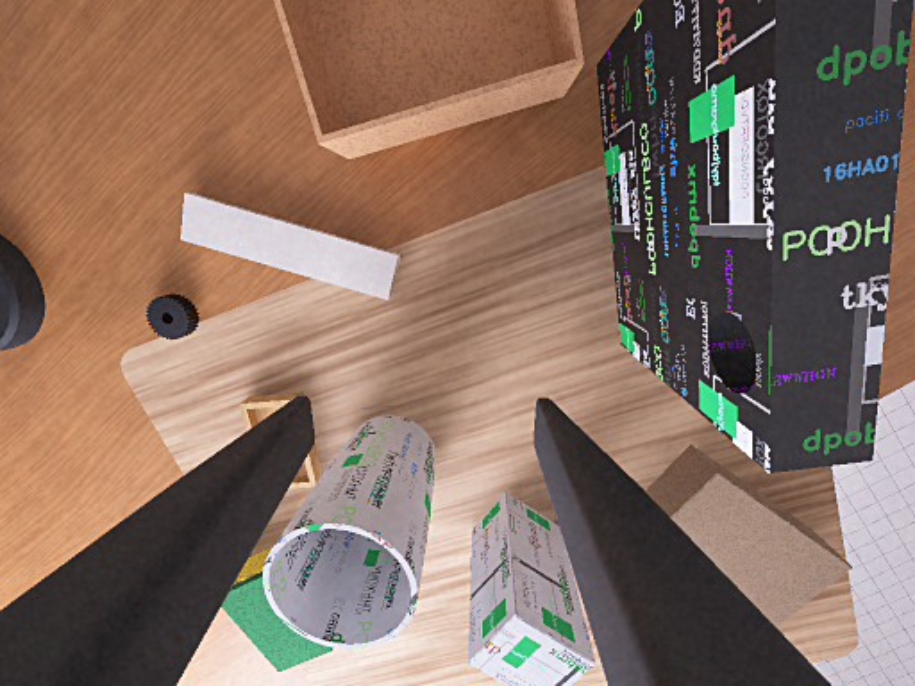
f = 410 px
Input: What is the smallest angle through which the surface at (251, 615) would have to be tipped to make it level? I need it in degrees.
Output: 0°
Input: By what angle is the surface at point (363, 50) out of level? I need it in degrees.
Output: 0°
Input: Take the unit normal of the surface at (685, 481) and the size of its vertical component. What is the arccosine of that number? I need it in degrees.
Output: 90°
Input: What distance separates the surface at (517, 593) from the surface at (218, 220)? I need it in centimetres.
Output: 28 centimeters
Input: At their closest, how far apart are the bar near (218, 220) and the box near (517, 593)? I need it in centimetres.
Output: 17 centimeters
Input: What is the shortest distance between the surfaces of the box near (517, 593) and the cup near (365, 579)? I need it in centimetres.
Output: 5 centimeters
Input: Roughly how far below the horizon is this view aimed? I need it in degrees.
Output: 74°
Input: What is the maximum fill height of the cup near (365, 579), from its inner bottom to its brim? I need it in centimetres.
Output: 12 centimeters
